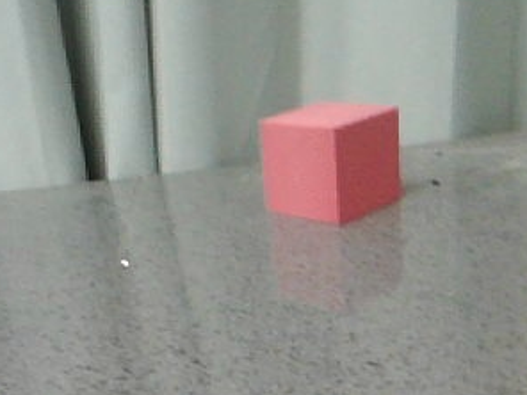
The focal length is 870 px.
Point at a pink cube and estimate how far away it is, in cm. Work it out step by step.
Pixel: (332, 153)
Endpoints: (264, 166), (397, 160)
Size in pixels = sqrt((397 - 264)^2 + (166 - 160)^2) = 133 px
Physical size ≈ 8.2 cm
Depth = focal length * physical size / size in pixels = 870 * 8.2 / 133 = 53.6 cm
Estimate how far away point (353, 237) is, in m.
0.502
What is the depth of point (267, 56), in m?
0.697
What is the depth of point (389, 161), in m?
0.541
